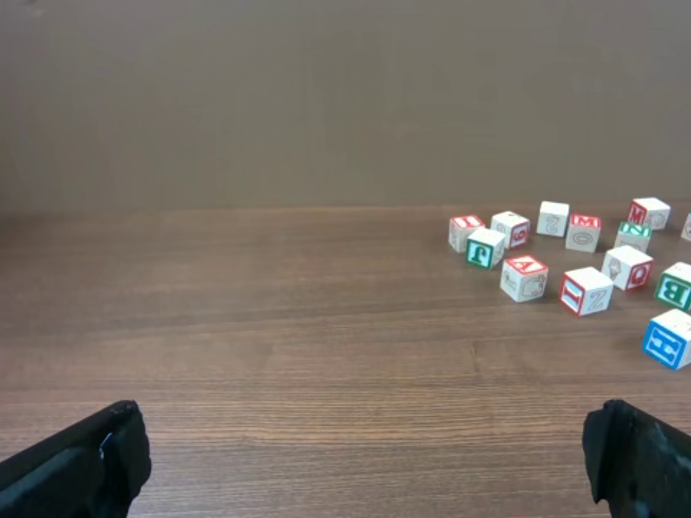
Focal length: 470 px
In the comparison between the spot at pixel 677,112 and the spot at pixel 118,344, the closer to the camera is the spot at pixel 118,344.
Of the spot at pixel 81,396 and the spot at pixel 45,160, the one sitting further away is the spot at pixel 45,160.
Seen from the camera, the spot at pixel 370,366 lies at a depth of 356 mm.
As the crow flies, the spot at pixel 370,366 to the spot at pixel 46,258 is 403 mm.
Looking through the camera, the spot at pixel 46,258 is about 536 mm away.
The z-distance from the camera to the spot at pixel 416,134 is 577 mm.
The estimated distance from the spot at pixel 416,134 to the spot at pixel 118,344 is 400 mm.
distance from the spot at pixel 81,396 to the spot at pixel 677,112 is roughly 692 mm
